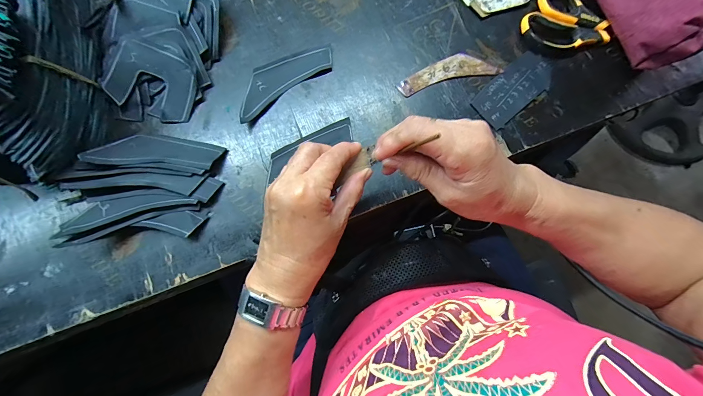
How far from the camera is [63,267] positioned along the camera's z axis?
0.314 meters

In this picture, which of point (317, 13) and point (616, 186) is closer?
point (317, 13)

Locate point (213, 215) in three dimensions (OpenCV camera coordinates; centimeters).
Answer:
(-15.3, 2.0, 32.9)

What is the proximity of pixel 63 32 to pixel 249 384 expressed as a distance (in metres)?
0.389

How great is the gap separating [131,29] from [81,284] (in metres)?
0.285

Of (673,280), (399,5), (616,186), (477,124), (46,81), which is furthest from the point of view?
(616,186)

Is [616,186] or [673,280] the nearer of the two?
[673,280]

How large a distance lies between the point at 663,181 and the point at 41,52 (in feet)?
5.325

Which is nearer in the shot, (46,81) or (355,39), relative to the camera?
(46,81)

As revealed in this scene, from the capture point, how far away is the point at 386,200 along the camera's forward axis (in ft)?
1.113

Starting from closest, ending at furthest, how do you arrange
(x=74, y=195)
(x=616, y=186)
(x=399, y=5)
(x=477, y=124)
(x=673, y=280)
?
(x=477, y=124) < (x=673, y=280) < (x=74, y=195) < (x=399, y=5) < (x=616, y=186)

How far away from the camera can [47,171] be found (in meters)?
0.288

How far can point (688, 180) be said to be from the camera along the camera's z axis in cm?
107.3

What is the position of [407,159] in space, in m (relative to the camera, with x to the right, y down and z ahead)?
(0.044, -0.030, 0.233)

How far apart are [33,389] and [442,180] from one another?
3.428 ft

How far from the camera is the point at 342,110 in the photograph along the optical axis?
356 mm

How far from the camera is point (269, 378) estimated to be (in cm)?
23.9

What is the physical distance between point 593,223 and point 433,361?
0.170 meters

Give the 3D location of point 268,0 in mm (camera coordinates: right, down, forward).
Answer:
(-107, -252, 380)

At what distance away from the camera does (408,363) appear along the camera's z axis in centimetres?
22.6

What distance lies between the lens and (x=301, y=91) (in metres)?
0.359

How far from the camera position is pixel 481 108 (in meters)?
0.354

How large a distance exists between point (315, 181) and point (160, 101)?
0.249 m
